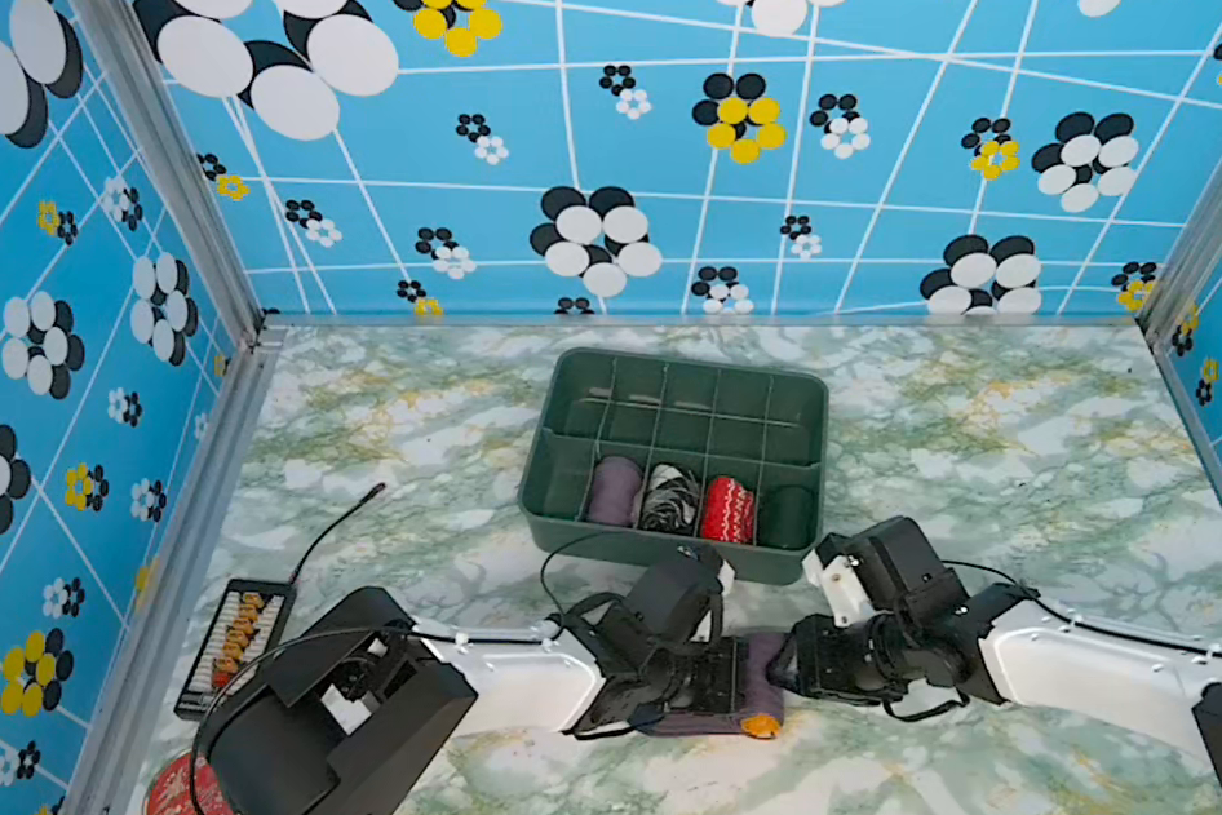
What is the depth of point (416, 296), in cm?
124.3
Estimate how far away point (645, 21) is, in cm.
96.3
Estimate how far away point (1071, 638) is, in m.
0.60
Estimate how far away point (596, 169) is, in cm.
110.8
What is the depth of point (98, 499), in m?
0.95
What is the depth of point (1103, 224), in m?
1.15
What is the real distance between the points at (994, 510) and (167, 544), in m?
0.93
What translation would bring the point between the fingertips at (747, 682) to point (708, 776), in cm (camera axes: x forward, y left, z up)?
-4.1, 4.0, -7.4
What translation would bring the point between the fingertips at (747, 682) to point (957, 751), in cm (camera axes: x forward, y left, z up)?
-2.8, -19.2, -5.5
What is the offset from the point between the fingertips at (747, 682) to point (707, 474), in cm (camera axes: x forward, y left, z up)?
8.9, 3.2, 19.2
